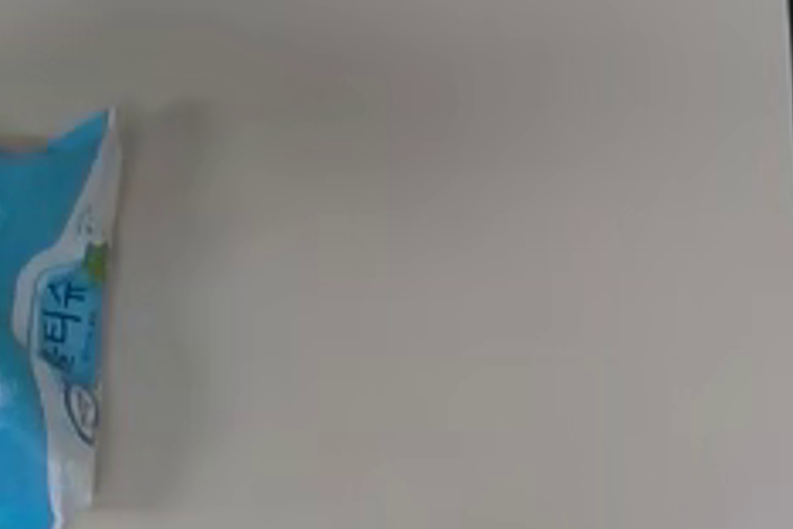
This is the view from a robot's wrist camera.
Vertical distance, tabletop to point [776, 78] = 0.0 cm
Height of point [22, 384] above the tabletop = 4.5 cm
